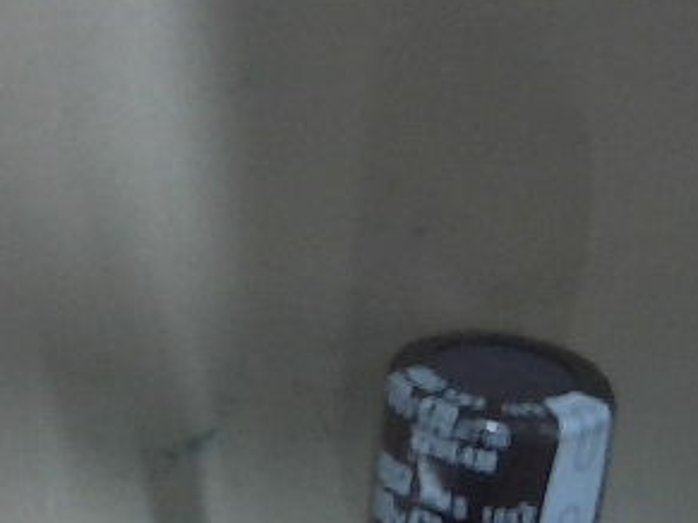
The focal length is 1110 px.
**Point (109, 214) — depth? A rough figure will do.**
16 centimetres

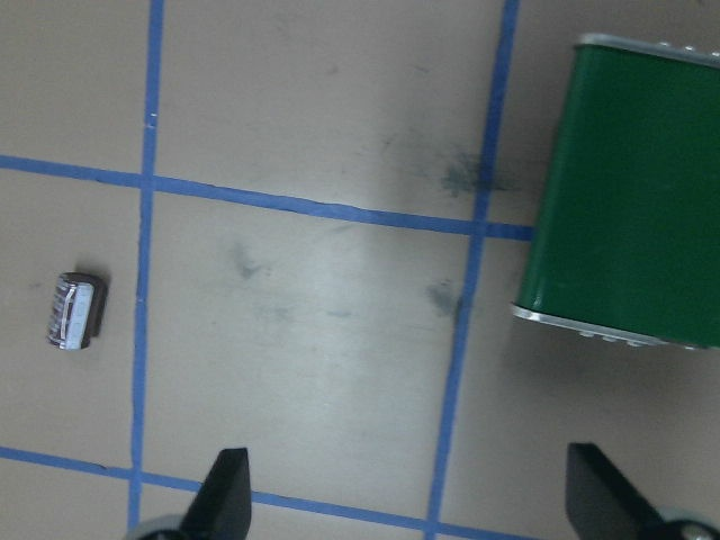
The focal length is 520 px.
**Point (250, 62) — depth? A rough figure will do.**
36 centimetres

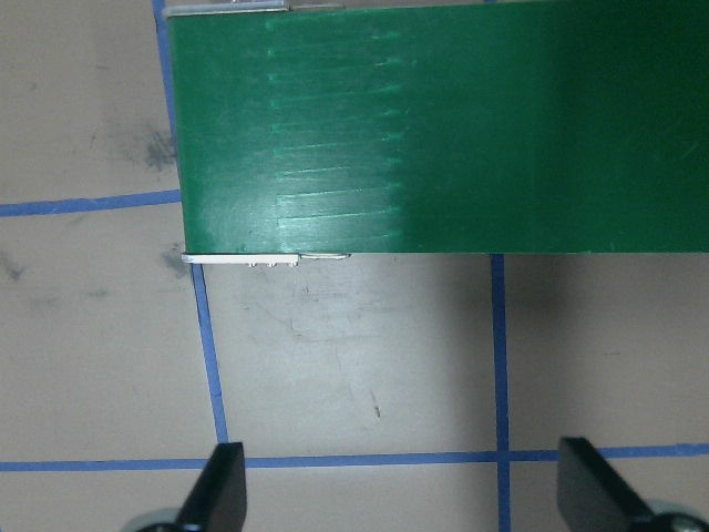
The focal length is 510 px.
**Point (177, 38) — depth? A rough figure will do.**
32 centimetres

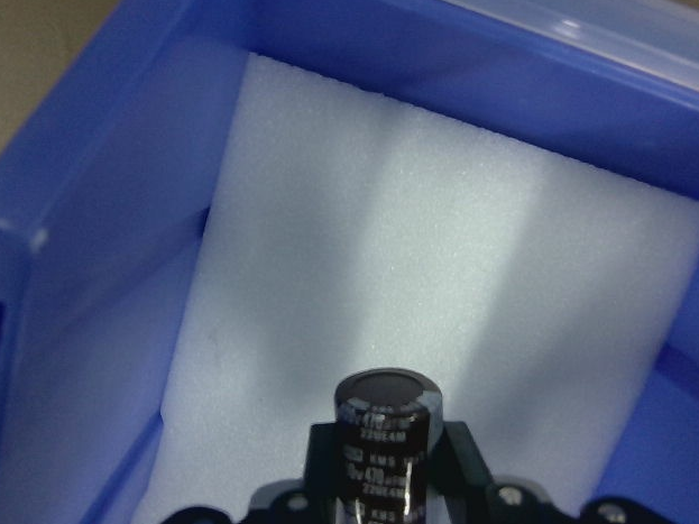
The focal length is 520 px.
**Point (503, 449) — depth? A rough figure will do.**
23 centimetres

